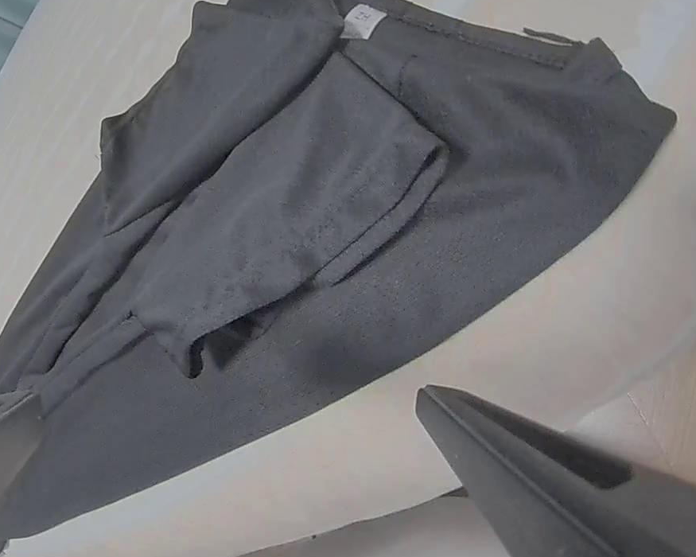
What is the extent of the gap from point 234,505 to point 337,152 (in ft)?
0.513

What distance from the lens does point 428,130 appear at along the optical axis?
0.423 ft

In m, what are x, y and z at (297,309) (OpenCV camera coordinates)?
(-0.018, 0.011, 0.151)

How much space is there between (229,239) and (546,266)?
0.372ft

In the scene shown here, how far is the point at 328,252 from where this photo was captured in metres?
0.141

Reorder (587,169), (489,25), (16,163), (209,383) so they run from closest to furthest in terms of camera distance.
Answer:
1. (587,169)
2. (489,25)
3. (209,383)
4. (16,163)

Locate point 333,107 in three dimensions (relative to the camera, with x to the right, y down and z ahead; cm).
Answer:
(-0.3, -6.6, 15.3)

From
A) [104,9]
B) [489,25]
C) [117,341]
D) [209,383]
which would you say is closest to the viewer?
[489,25]

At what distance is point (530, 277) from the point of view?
0.397 ft

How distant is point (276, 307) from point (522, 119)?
0.104 m

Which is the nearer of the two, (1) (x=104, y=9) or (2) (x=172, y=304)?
(2) (x=172, y=304)

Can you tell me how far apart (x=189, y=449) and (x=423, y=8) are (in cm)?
21.6

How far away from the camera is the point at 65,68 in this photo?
16.42 inches

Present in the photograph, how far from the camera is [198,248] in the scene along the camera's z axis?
0.173m

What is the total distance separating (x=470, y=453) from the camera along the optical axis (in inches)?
3.33

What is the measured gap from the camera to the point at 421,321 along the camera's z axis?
131 mm

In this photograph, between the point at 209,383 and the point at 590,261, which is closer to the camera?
the point at 590,261

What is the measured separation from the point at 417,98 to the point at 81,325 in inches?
9.37

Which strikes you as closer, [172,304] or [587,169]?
[587,169]

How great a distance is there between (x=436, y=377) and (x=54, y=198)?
381 millimetres

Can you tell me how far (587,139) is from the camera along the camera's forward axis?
10.9cm

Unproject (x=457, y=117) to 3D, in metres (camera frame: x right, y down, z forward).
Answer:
(0.037, -0.050, 0.130)

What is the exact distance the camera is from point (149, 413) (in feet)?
0.613
